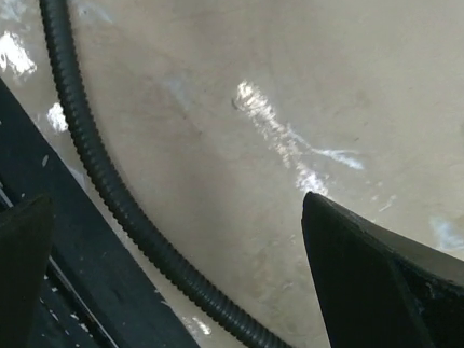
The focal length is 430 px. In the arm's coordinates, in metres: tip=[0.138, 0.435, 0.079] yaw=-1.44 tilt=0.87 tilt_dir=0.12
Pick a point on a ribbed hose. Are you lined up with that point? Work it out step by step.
Ribbed hose: at (255, 336)
Where the gripper would land if lowered straight down: (177, 186)
Gap right in the image ≈ 0.039 m
Gap up in the image ≈ -0.077 m
Image right, in the arm's axes = (cos(yaw), sin(yaw)) = (cos(-1.44), sin(-1.44)) = (0.130, -0.991)
Image up, in the arm's axes = (-sin(yaw), cos(yaw)) = (0.991, 0.130)
Move = gap right · image right + gap up · image up = 0.039 · (0.130, -0.991) + (-0.077) · (0.991, 0.130) = (-0.071, -0.049) m
Target = tip + move = (0.138, 0.435) + (-0.071, -0.049) = (0.067, 0.386) m
Distance to move = √((-0.071)² + (-0.049)²) = 0.086 m
Lined up (within 0.02 m)? 0.086 ≥ 0.02, so no
